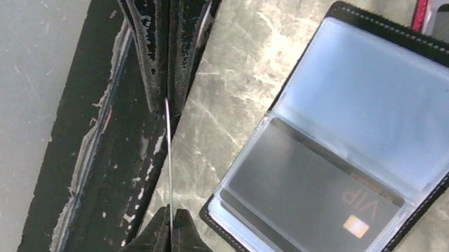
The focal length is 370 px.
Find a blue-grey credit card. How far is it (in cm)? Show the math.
Location: (318, 207)
Opposite edges: (245, 157), (368, 244)
Apparent size = √((368 − 245)² + (244 − 157)²) = 151 px
Actual size ≈ 8.5 cm
Distance from the camera = focal length × actual size ÷ apparent size = 370 × 8.5 ÷ 151 = 20.8 cm
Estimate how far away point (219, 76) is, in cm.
25.5
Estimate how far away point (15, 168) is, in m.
0.358
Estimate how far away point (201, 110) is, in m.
0.261
